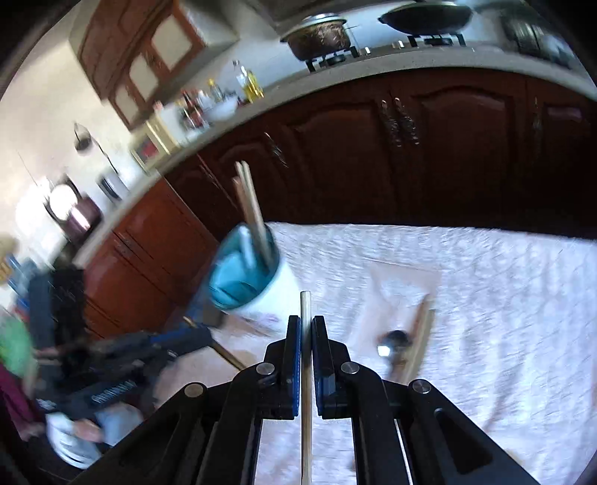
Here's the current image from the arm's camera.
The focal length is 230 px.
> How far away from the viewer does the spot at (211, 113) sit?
The spot at (211, 113) sits about 28.7 inches away.
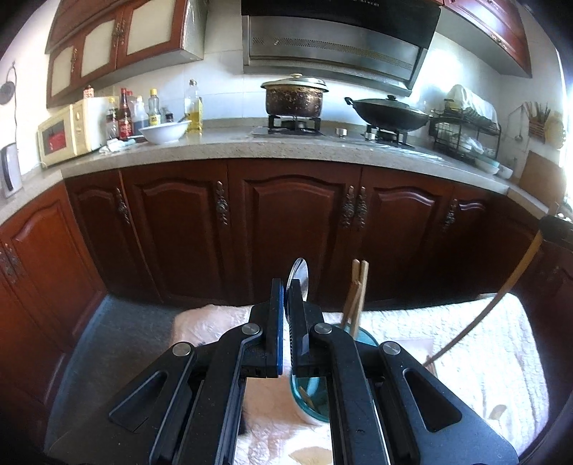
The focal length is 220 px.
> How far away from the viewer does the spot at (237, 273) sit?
The spot at (237, 273) sits about 31.7 inches away.
